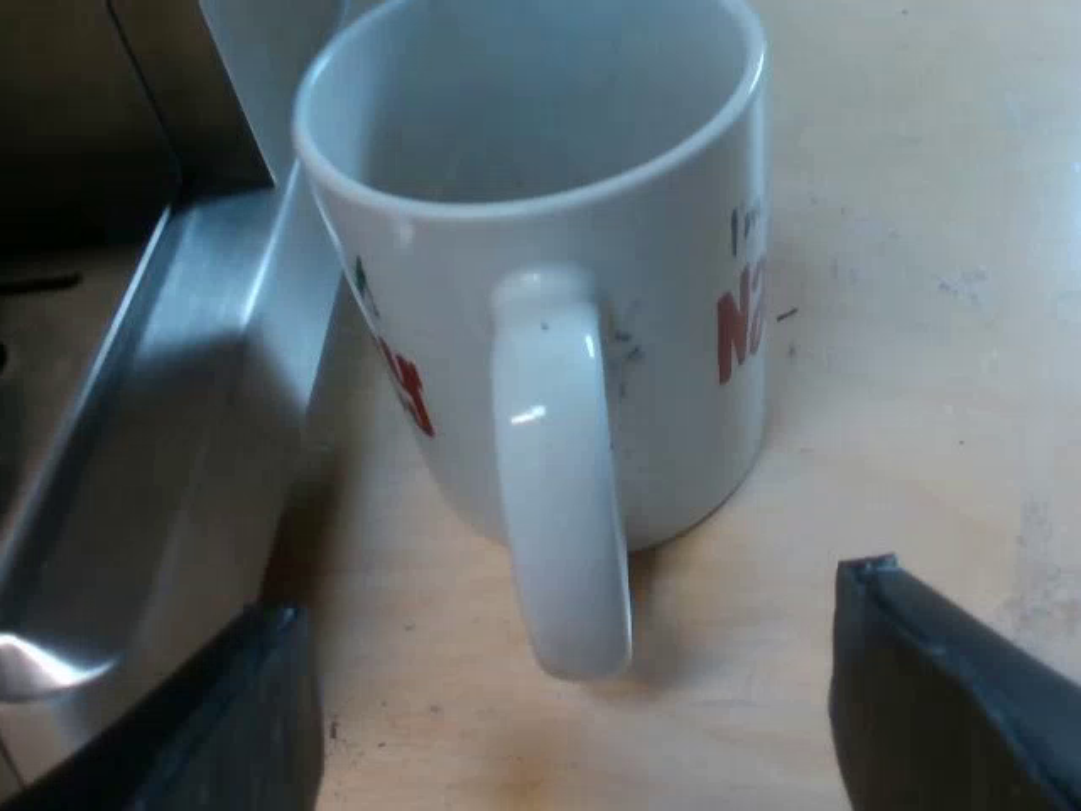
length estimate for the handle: 6.6 cm
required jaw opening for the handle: 1.7 cm
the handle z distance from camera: 14.8 cm
